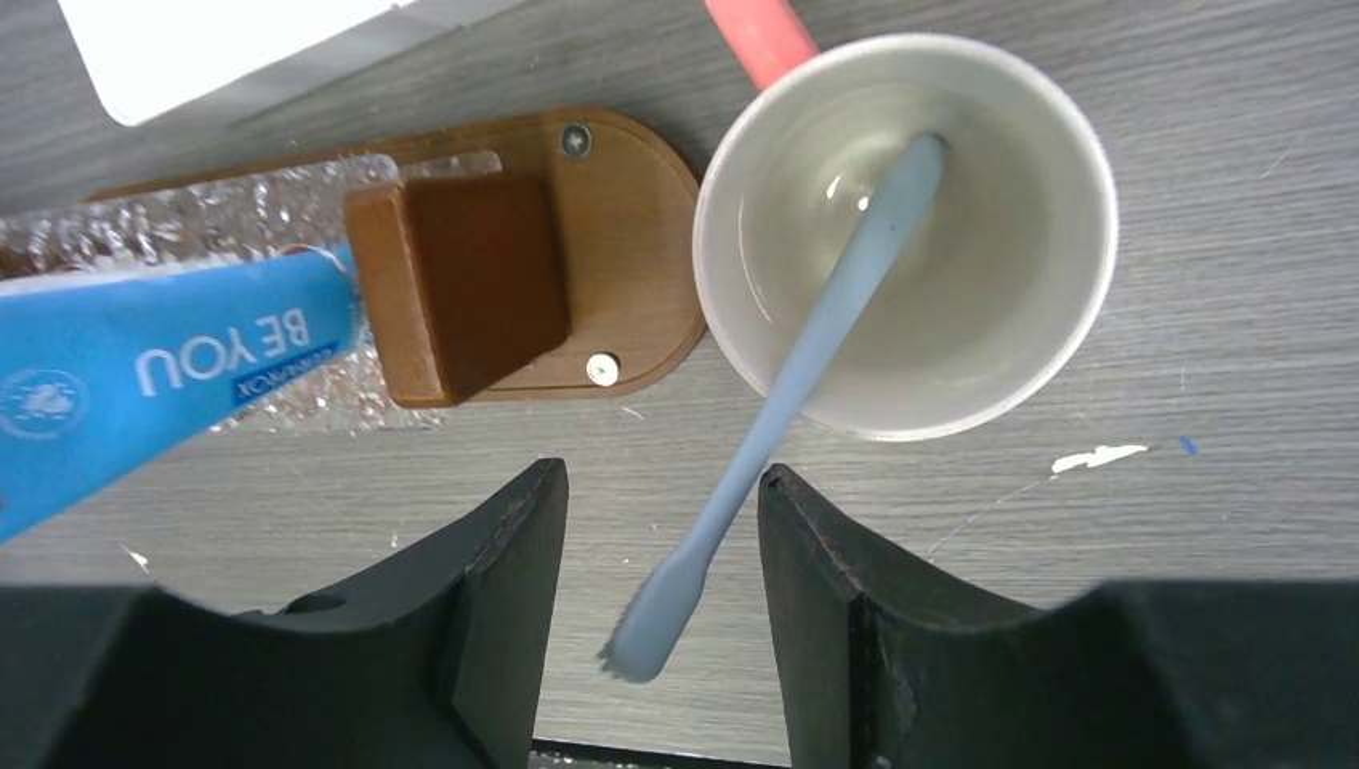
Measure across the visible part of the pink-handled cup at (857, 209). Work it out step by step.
Actual size ≈ 8.1 cm
Edges: (722, 142), (1090, 326)
Apparent size = sqrt((1090 - 722)^2 + (326 - 142)^2) = 411 px
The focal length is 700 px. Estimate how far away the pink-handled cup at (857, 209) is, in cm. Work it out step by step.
Distance from the camera = focal length * actual size / apparent size = 700 * 8.1 / 411 = 13.8 cm
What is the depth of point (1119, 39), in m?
0.201
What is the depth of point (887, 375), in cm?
16.9
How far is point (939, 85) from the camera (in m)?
0.148
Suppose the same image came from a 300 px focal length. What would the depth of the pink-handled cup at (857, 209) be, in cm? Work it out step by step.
Distance from the camera = focal length * actual size / apparent size = 300 * 8.1 / 411 = 5.9 cm
